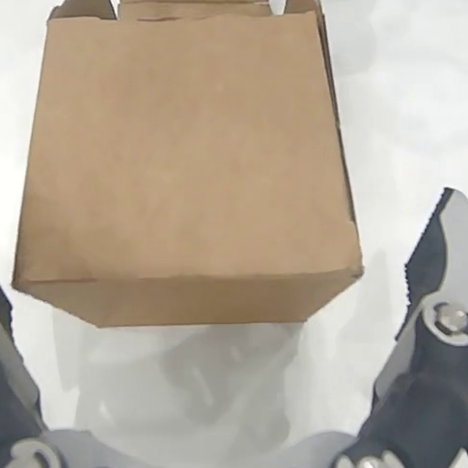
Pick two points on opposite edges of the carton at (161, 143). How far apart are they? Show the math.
Physical size ≈ 7.8 cm
Edge pixels: (29, 148), (341, 138)
Size in the image = √((341 - 29)² + (148 - 138)²) = 312 px
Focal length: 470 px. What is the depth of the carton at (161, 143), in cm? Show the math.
Distance from the camera = focal length × physical size / size in the image = 470 × 7.8 / 312 = 11.8 cm
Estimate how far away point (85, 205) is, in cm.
10.7
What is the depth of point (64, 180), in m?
0.110
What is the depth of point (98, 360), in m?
0.170
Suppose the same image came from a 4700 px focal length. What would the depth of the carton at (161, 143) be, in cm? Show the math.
Distance from the camera = focal length × physical size / size in the image = 4700 × 7.8 / 312 = 117.5 cm
